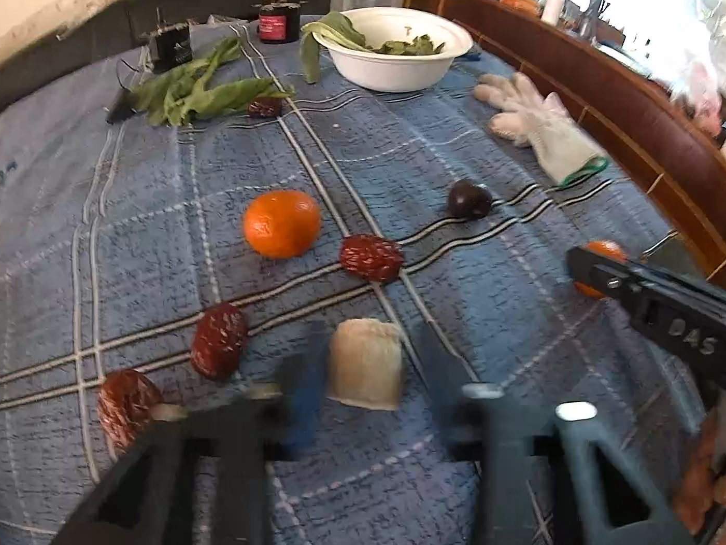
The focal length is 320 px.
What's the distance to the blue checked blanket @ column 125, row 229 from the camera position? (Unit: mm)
142
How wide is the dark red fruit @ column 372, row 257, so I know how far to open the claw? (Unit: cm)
2.0
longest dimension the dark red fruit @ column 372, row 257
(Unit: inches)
1.1
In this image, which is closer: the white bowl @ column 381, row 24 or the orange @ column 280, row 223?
orange
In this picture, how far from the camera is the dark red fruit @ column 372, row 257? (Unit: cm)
14.0
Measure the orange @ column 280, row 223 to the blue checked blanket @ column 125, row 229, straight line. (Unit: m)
0.102
